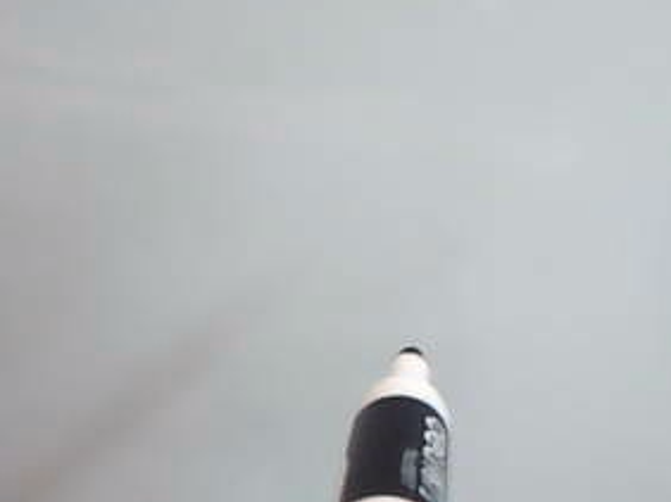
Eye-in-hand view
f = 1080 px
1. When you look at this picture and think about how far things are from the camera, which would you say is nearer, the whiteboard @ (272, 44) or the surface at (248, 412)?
The whiteboard @ (272, 44).
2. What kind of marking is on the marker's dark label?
Pale, blurry lettering
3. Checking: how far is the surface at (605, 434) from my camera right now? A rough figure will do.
It's roughly 0.33 m from the lens.
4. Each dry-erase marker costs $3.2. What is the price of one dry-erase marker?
$3.2
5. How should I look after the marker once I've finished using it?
Put its cap back on firmly so the tip doesn't dry out.
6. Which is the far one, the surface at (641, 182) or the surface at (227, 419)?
It's the surface at (227, 419).
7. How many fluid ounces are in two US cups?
16 fluid ounces
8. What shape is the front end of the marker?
A tapered cone with a narrow tip
